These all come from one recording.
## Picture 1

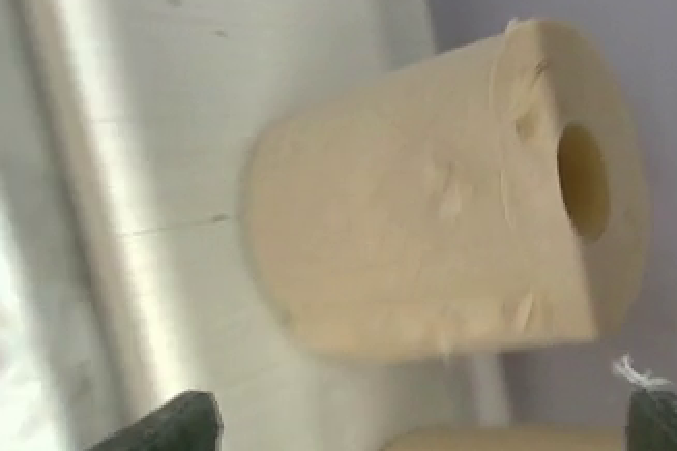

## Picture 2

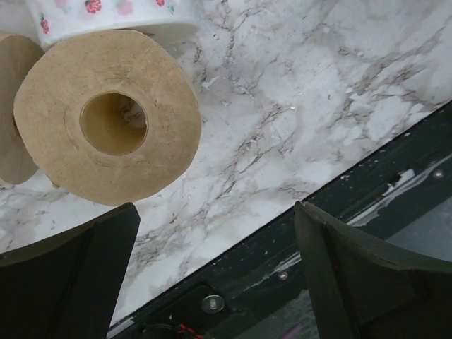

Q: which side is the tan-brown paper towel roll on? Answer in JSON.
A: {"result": "left"}
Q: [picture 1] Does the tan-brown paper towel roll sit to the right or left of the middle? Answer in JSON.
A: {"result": "right"}
